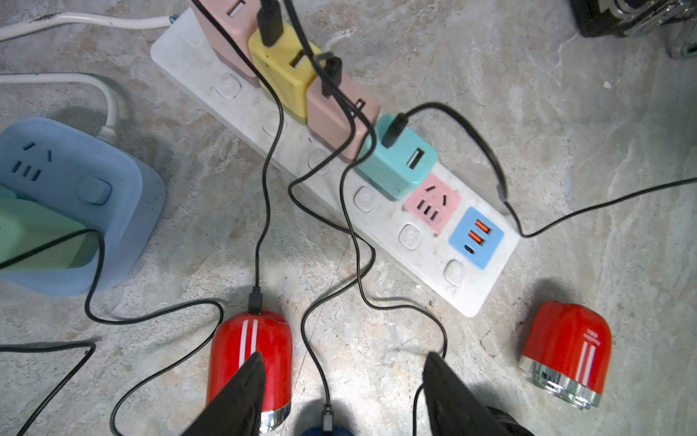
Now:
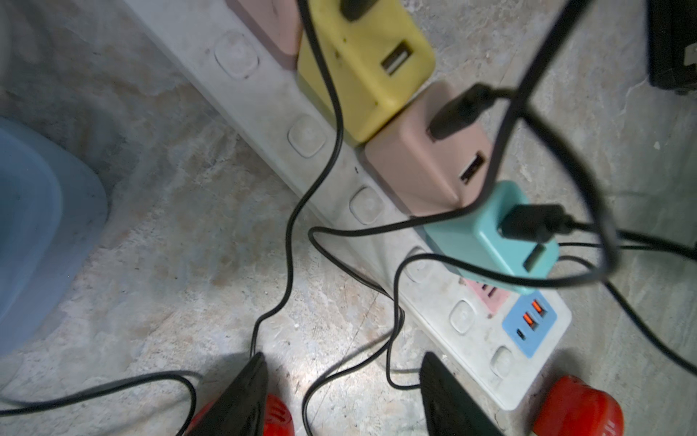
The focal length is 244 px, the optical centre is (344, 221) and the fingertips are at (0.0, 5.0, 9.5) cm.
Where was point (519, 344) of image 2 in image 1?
[469, 257]
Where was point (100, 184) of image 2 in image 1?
[161, 179]
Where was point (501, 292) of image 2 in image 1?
[442, 215]
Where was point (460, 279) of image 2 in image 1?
[402, 207]
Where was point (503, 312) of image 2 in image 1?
[448, 231]
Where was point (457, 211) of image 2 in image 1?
[352, 137]
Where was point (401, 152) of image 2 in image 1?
[315, 111]
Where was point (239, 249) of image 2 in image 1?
[245, 212]
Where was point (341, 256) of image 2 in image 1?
[317, 211]
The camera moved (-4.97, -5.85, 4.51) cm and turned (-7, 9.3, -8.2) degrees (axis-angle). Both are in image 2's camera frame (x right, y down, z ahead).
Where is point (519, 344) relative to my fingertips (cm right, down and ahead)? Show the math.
Same point in image 1: (469, 257)
Lens distortion: small
With the camera's turn undone = (469, 257) rotated by (7, -9.3, 8.2) degrees = (418, 239)
Parallax in y = 239 - 344 = -105 px
Pixels from centre = 239 - 221 = 18 px
Depth = (focal length · move down - pixels from centre · move ahead) / parallax = (244 · (-5.85) - 18 · 4.51) / (-105) = (-1427.4 - 81.18) / (-105) = -1508.58 / (-105) = 14.4 cm
Right of the camera ≈ 10.4 cm
Down from the camera ≈ 6.8 cm
Offset = (right, down, depth) - fingertips = (10.4, 6.8, 14.4) - (0.0, 5.0, 9.5) = (10.4, 1.8, 4.9) cm
Between the fingers? no
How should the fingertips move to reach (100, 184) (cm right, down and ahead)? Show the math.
Same point in image 1: (161, 179)
Lens distortion: small
With the camera's turn undone = (161, 179) rotated by (7, -9.3, 8.2) degrees = (93, 104)
Parallax in y = 104 - 184 = -80 px
Pixels from centre = 104 - 221 = -117 px
Depth = (focal length · move down - pixels from centre · move ahead) / parallax = (244 · (-5.85) - (-117) · 4.51) / (-80) = (-1427.4 - (-527.67)) / (-80) = -899.73 / (-80) = 11.2 cm
Right of the camera = (x - centre x) · depth / focal length = (100 - 344) · 11.2 / 244 = -11.2 cm
Down from the camera = (y - centre y) · depth / focal length = (184 - 221) · 11.2 / 244 = -1.7 cm
Offset = (right, down, depth) - fingertips = (-11.2, -1.7, 11.2) - (0.0, 5.0, 9.5) = (-11.2, -6.7, 1.7) cm
Between the fingers? no
